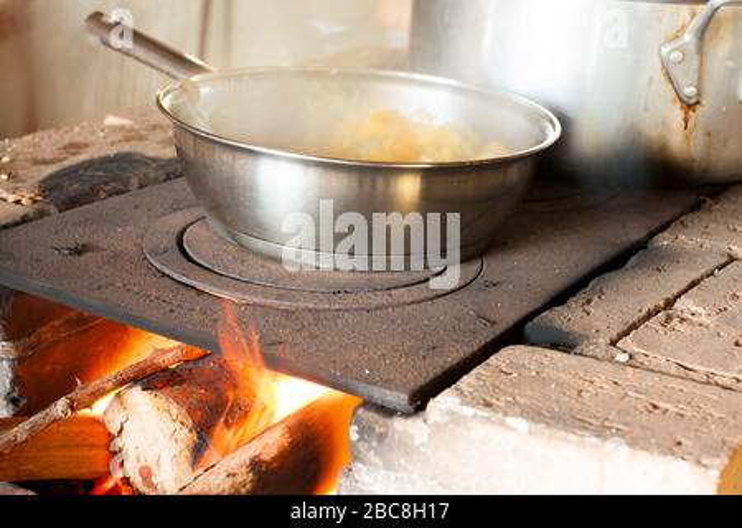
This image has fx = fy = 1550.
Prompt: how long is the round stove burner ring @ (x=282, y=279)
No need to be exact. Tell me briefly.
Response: Somewhere around 21 centimeters.

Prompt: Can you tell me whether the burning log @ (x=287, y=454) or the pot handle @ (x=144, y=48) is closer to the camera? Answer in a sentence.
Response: The nearer one is the burning log.

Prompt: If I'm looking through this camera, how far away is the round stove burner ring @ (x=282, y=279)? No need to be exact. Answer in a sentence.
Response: I'd estimate 99 centimeters.

